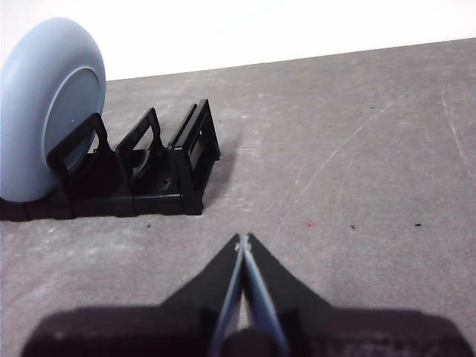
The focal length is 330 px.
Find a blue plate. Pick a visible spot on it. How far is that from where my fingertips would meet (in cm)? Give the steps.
Where the fingertips would meet: at (246, 258), depth ≈ 12.3 cm
Blue plate: at (53, 78), depth ≈ 29.8 cm
Forward = object depth - fingertip depth = 29.8 - 12.3 = 17.5 cm
Right of the fingertips ≈ -16.9 cm
Down from the fingertips ≈ -11.7 cm
Distance = √(forward² + right² + down²) = √(17.5² + (-16.9)² + (-11.7)²) = 27.0 cm
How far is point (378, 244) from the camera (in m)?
0.272
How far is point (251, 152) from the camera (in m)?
0.426
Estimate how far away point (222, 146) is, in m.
0.454
